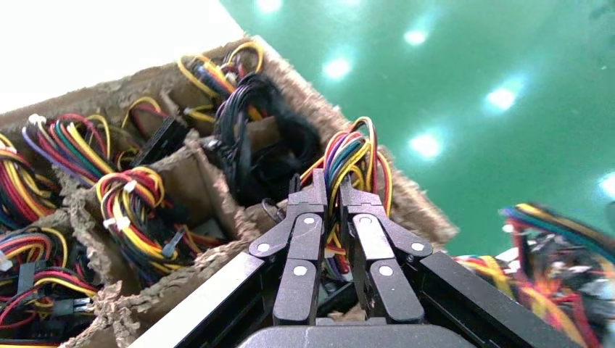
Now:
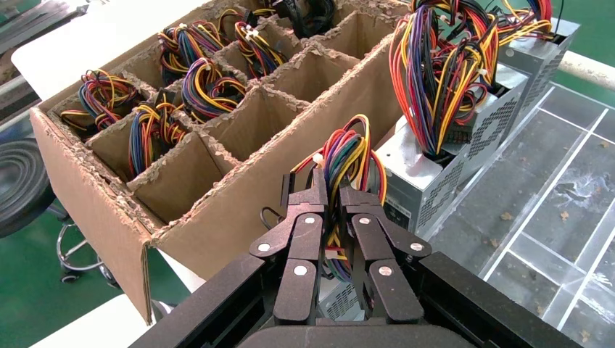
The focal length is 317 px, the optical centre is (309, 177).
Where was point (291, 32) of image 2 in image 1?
[227, 189]
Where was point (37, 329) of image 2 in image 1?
out of view
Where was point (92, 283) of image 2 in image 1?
out of view
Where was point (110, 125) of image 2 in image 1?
out of view
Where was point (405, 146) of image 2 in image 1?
out of view
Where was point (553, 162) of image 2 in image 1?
out of view
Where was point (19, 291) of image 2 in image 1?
out of view
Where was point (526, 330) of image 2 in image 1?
on the gripper
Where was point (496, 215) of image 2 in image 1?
out of view
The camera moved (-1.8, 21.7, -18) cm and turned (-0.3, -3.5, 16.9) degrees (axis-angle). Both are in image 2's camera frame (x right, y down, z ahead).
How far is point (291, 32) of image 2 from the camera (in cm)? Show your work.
Same point in image 1: (227, 189)
Lens distortion: small
Corrected for the turn = (227, 189) rotated by (0.3, 3.5, -16.9) degrees = (254, 207)
Disparity in y = 207 − 32 = 175 px
Pixels from centre = 207 − 177 = 30 px
Depth = (focal length × move down − pixels from centre × move ahead) ÷ disparity = (317 × 21.7 − 30 × (-18)) ÷ 175 = (6878.9 − (-540)) ÷ 175 = 7418.9 ÷ 175 = 42.4 cm
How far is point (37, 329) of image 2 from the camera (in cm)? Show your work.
Same point in image 1: out of view, so can't triangulate
Depth ≈ 117.9 cm
